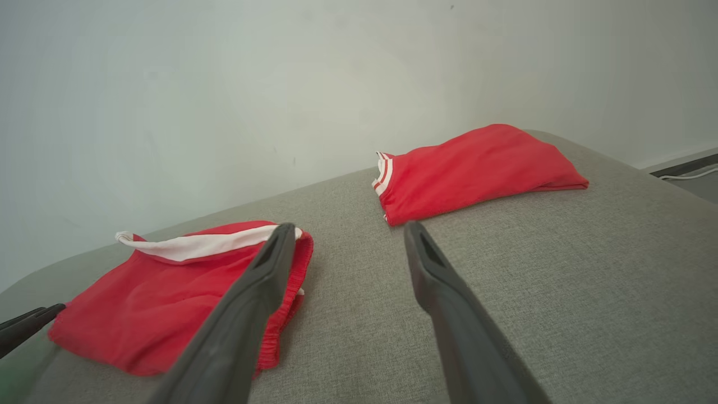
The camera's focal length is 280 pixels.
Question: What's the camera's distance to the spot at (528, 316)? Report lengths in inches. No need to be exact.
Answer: The camera is 6 in from the spot at (528, 316).

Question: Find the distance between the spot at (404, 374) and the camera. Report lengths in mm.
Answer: Roughly 151 mm from the viewpoint.

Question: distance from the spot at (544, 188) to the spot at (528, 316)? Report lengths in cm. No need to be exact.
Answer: It comes to 13 cm.

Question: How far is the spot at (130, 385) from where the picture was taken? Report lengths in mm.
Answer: It's about 174 mm away.

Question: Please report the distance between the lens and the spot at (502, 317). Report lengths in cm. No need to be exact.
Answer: 17 cm.

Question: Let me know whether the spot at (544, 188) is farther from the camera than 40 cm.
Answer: nope

